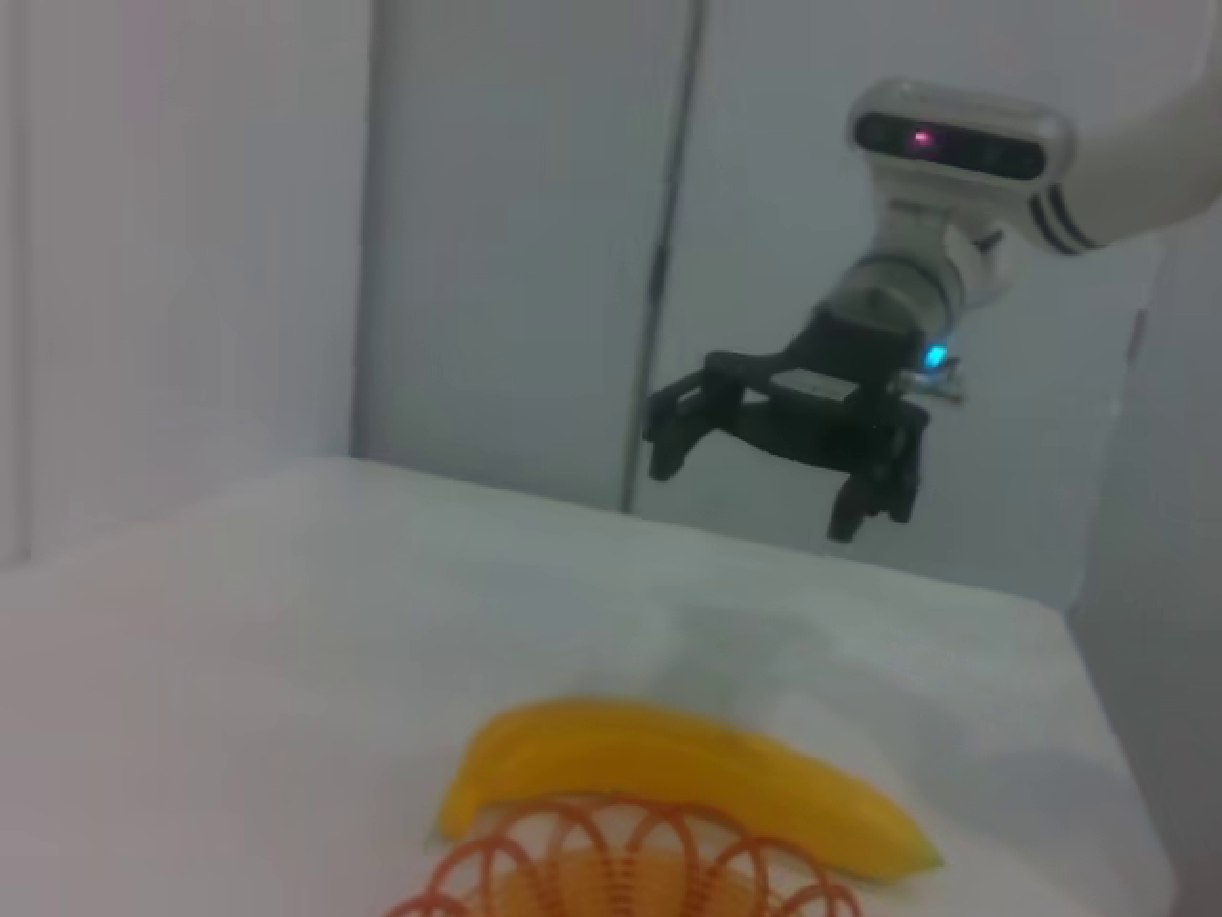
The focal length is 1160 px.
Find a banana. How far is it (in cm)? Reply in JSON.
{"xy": [688, 763], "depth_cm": 46.9}
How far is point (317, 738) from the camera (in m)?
0.494
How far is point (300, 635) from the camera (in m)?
0.595
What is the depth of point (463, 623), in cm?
63.8
